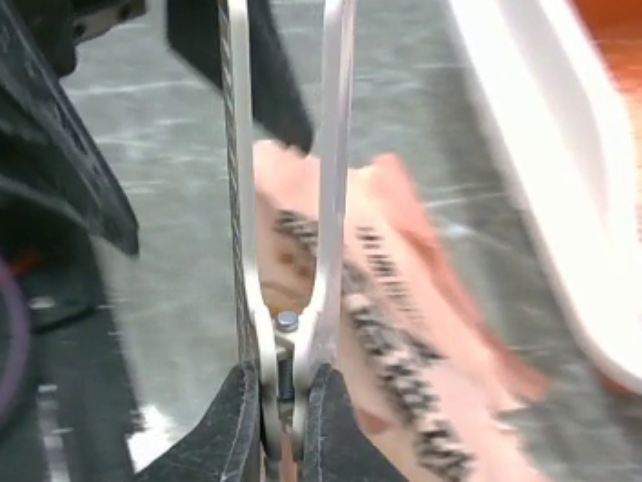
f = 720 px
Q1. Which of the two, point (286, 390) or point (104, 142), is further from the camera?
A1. Point (104, 142).

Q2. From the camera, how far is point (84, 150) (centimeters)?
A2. About 20 centimeters.

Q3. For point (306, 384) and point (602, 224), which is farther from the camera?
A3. Point (602, 224).

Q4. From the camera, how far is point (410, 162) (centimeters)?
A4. About 58 centimeters.

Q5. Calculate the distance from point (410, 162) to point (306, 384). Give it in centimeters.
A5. About 47 centimeters.

